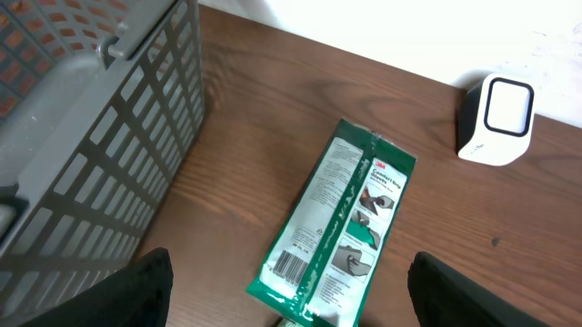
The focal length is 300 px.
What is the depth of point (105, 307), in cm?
6.3
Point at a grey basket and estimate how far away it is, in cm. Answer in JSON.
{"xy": [95, 176], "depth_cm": 20.8}
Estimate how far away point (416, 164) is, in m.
0.476
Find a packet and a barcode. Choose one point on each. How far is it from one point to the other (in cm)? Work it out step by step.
Packet: at (310, 282), depth: about 36.2 cm
Barcode: at (289, 268), depth: about 36.6 cm
Offset in the image plane: about 3.1 cm
Depth offset = 36.6 - 36.2 = 0.4 cm
Distance = sqrt(offset in the image plane^2 + depth offset^2) = sqrt(3.1^2 + 0.4^2) = 3.1 cm
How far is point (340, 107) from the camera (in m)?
0.500
